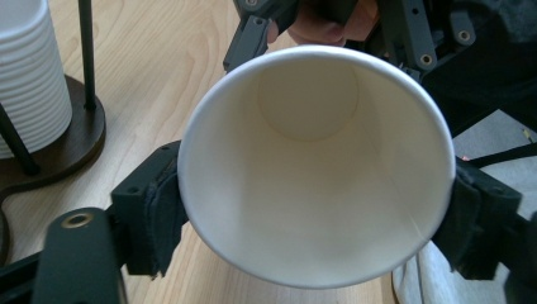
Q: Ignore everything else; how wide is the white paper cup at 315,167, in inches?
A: Just about 2.8 inches.
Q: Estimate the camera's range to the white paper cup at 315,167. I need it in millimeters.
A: The white paper cup at 315,167 sits about 124 millimeters away.
